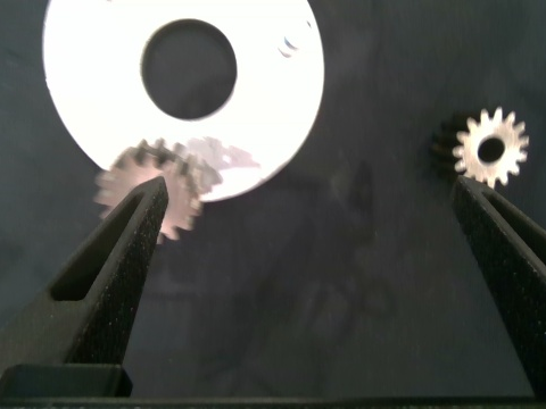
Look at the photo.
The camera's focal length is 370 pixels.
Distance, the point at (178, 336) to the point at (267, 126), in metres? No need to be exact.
0.14 meters
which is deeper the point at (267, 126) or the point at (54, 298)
the point at (267, 126)
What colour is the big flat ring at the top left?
The big flat ring is white.
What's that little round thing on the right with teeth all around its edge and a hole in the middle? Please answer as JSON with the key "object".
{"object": "gear"}
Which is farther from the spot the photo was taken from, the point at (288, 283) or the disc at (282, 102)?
the point at (288, 283)
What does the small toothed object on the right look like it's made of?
It looks like it's made of metal.
